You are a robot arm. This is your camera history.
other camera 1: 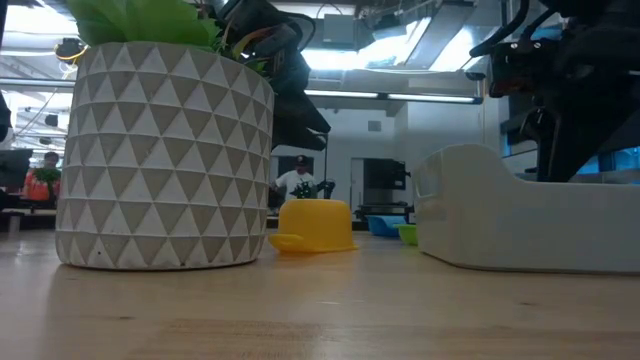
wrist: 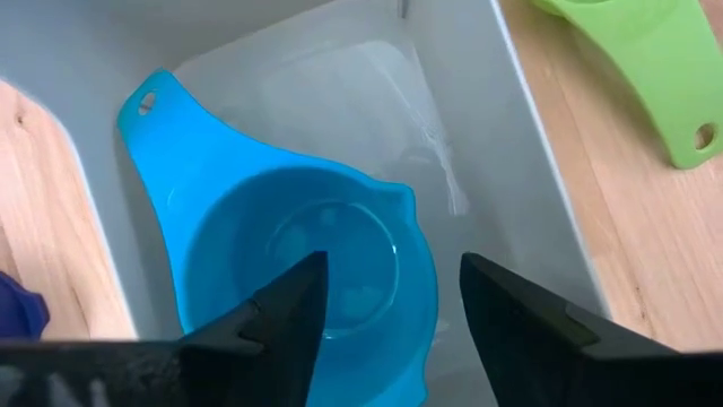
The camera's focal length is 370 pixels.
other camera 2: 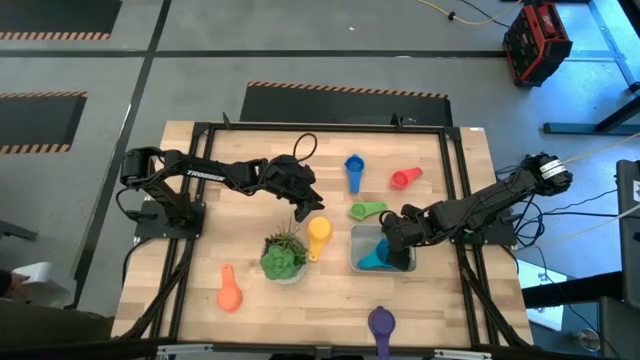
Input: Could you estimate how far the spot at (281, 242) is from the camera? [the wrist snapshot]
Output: approximately 0.159 m
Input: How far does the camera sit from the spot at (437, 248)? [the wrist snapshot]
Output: approximately 0.165 m
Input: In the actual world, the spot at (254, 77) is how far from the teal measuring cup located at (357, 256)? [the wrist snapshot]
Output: approximately 0.097 m
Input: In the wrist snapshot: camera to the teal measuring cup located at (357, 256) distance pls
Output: approximately 0.160 m
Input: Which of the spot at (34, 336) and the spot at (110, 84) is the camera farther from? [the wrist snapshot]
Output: the spot at (34, 336)
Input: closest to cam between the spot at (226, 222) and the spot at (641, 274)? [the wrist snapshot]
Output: the spot at (226, 222)
